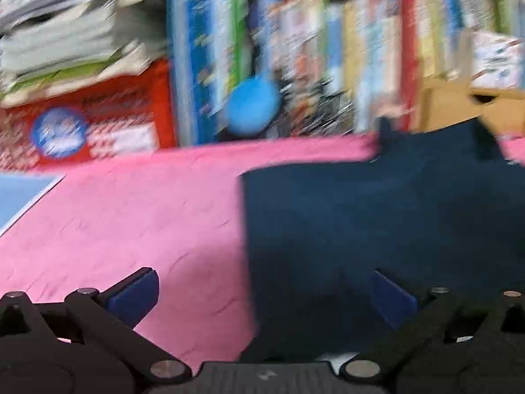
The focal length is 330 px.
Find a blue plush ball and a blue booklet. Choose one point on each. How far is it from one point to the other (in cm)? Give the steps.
Blue plush ball: pixel (254, 103), depth ≈ 40.2 cm
Blue booklet: pixel (2, 213), depth ≈ 32.0 cm
Difference in the image plane ≈ 34.5 cm
Depth difference = 40.2 - 32.0 = 8.2 cm
Total distance = sqrt(difference in the image plane^2 + depth difference^2) = sqrt(34.5^2 + 8.2^2) = 35.5 cm
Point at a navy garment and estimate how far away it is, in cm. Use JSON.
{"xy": [439, 211], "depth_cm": 25.4}
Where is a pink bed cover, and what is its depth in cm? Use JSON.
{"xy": [165, 211], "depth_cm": 31.7}
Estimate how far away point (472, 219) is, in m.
0.24
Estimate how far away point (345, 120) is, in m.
0.48
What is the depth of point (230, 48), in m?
0.40
